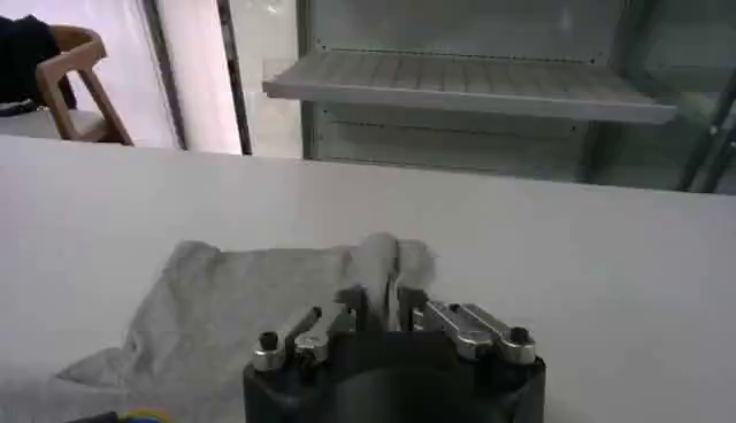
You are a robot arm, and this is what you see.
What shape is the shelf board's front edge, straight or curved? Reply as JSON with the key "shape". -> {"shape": "straight"}
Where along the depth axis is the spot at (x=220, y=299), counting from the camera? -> 22.5 centimetres
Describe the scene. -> A black gripper with metal linkages is pinching a crumpled grey cloth on a white table. Behind the table are an empty shelf and, at the left, part of a chair with something dark draped over it.
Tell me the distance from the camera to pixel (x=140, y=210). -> 30.1 centimetres
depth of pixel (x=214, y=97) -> 158.5 centimetres
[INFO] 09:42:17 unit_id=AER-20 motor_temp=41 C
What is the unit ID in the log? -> AER-20
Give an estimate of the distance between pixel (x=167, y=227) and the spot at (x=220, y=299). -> 9.6 centimetres
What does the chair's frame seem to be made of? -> Light brown wood
